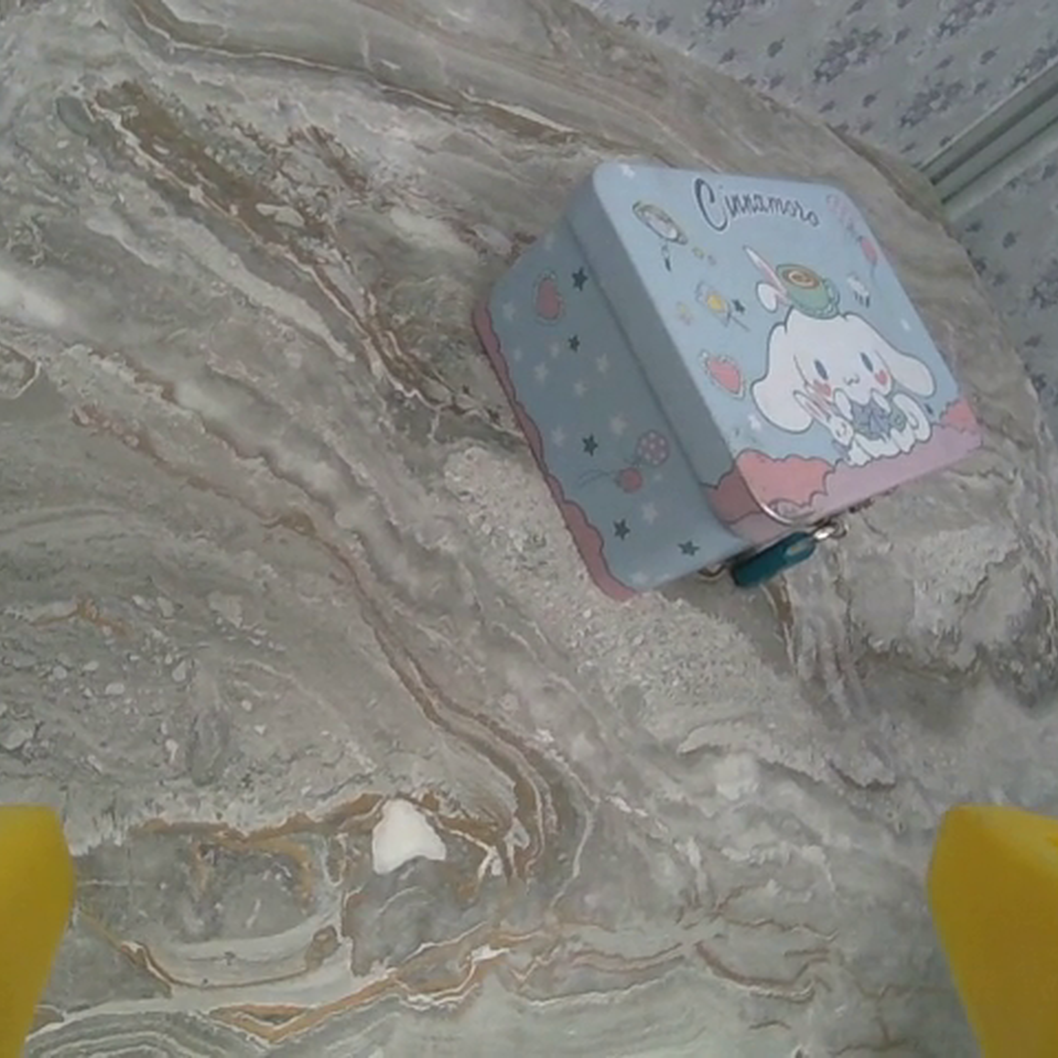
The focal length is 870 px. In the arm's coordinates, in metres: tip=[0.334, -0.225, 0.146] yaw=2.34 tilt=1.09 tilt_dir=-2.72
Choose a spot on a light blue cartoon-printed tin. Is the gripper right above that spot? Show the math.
Light blue cartoon-printed tin: at (728, 364)
Where the gripper would land: (168, 948)
Offset right in the picture ≈ 0.117 m
Offset up in the picture ≈ 0.162 m
Picture right, in the arm's axes = (cos(yaw), sin(yaw)) = (cos(2.34), sin(2.34)) = (-0.696, 0.718)
Picture up, in the arm's axes = (-sin(yaw), cos(yaw)) = (-0.718, -0.696)
Move = offset right × picture right + offset up × picture up = 0.117 × (-0.696, 0.718) + 0.162 × (-0.718, -0.696) = (-0.198, -0.029) m
New position = tip + move = (0.334, -0.225) + (-0.198, -0.029) = (0.136, -0.254) m
Length of the move = √((-0.198)² + (-0.029)²) = 0.200 m
Lined up (within 0.02 m)? 0.200 ≥ 0.02, so no
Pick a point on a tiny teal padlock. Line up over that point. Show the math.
Tiny teal padlock: at (776, 558)
Where the gripper would land: (168, 948)
Offset right in the picture ≈ 0.198 m
Offset up in the picture ≈ 0.145 m
Picture right, in the arm's axes = (cos(yaw), sin(yaw)) = (cos(2.34), sin(2.34)) = (-0.696, 0.718)
Picture up, in the arm's axes = (-sin(yaw), cos(yaw)) = (-0.718, -0.696)
Move = offset right × picture right + offset up × picture up = 0.198 × (-0.696, 0.718) + 0.145 × (-0.718, -0.696) = (-0.242, 0.041) m
New position = tip + move = (0.334, -0.225) + (-0.242, 0.041) = (0.092, -0.184) m
Length of the move = √((-0.242)² + 0.041²) = 0.245 m
Lined up before moving (within 0.02 m)? 0.245 ≥ 0.02, so no
